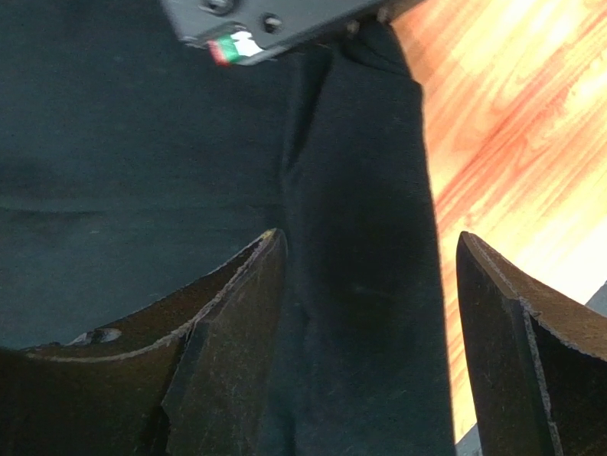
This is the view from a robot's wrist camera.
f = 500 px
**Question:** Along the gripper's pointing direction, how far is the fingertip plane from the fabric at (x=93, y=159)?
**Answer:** 5.3 centimeters

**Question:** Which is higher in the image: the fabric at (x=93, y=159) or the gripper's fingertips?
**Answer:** the fabric at (x=93, y=159)

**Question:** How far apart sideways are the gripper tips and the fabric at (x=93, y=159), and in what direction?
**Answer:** 11.3 centimeters to the left

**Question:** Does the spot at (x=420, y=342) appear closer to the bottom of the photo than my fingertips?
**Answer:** yes

